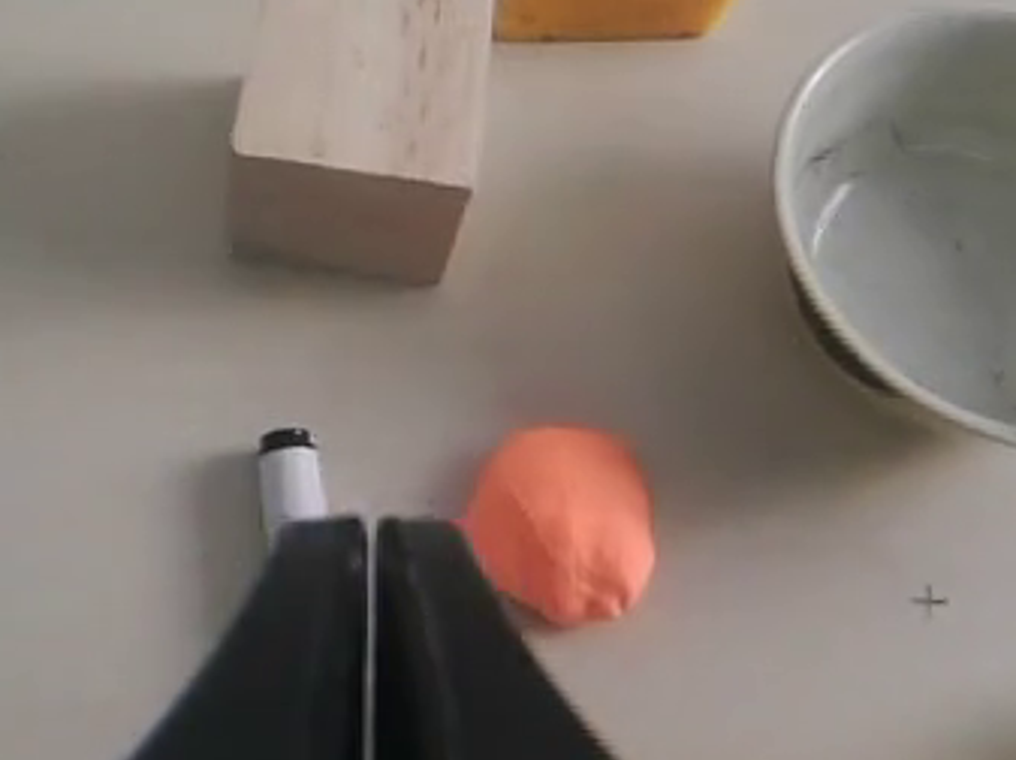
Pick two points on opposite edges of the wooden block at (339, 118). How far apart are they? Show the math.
Physical span: about 6.1 cm
Edges: (240, 104), (482, 140)
Span in pixels = sqrt((482 - 240)^2 + (140 - 104)^2) = 245 px
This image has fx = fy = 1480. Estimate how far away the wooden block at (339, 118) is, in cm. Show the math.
Distance = focal length * physical span / span in pixels = 1480 * 6.1 / 245 = 36.8 cm
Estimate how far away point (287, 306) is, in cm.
40.9
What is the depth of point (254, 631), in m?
0.095
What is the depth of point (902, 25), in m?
0.403
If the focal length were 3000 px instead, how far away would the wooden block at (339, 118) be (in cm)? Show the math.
Distance = focal length * physical span / span in pixels = 3000 * 6.1 / 245 = 74.7 cm
